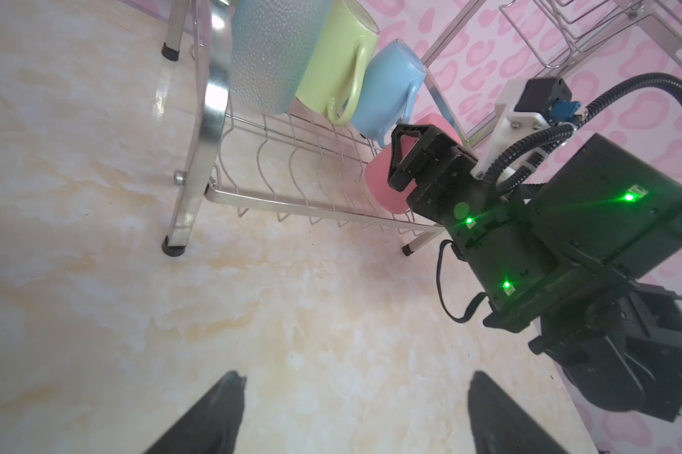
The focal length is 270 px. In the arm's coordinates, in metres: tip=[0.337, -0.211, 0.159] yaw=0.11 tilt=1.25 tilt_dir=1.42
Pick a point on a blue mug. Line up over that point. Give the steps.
Blue mug: pixel (395, 74)
Going straight down, the gripper lands at: (213, 431)
Gap right in the image: about 0.073 m
Gap up in the image: about 0.342 m
Image right, in the arm's axes = (cos(yaw), sin(yaw)) = (cos(0.11), sin(0.11)) = (0.994, 0.110)
Image up, in the arm's axes = (-sin(yaw), cos(yaw)) = (-0.110, 0.994)
Move = gap right * image right + gap up * image up = 0.073 * (0.994, 0.110) + 0.342 * (-0.110, 0.994) = (0.035, 0.348) m
Goal = tip + move = (0.337, -0.211) + (0.035, 0.348) = (0.372, 0.137) m
Distance to move = sqrt(0.035^2 + 0.348^2) = 0.350 m
Lined up to begin with (within 0.02 m)? 0.350 >= 0.02, so no
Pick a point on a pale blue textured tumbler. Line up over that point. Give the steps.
Pale blue textured tumbler: pixel (280, 15)
Going straight down, the gripper lands at: (213, 431)
Gap right in the image: about -0.067 m, ignoring height (the point only appears right of the landing spot because of the viewpoint)
Gap up in the image: about 0.251 m
Image right, in the arm's axes = (cos(yaw), sin(yaw)) = (cos(0.11), sin(0.11)) = (0.994, 0.110)
Image up, in the arm's axes = (-sin(yaw), cos(yaw)) = (-0.110, 0.994)
Move = gap right * image right + gap up * image up = -0.067 * (0.994, 0.110) + 0.251 * (-0.110, 0.994) = (-0.094, 0.242) m
Goal = tip + move = (0.337, -0.211) + (-0.094, 0.242) = (0.243, 0.031) m
Distance to move = sqrt((-0.094)^2 + 0.242^2) = 0.260 m
Lined up to begin with (within 0.02 m)? 0.260 >= 0.02, so no
